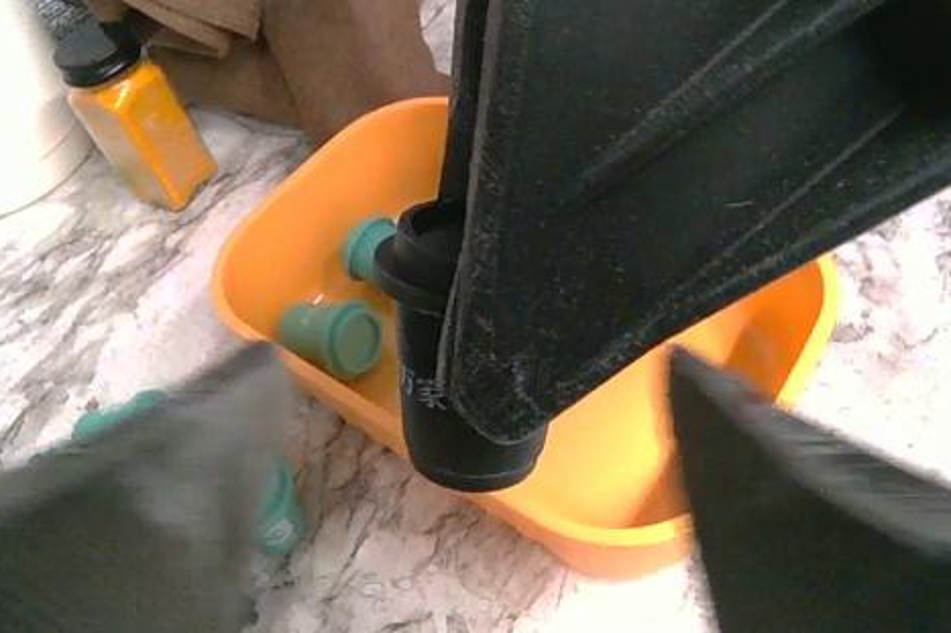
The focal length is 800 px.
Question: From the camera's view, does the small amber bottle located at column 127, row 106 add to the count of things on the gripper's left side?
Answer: Yes

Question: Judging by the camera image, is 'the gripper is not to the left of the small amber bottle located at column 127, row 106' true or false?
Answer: True

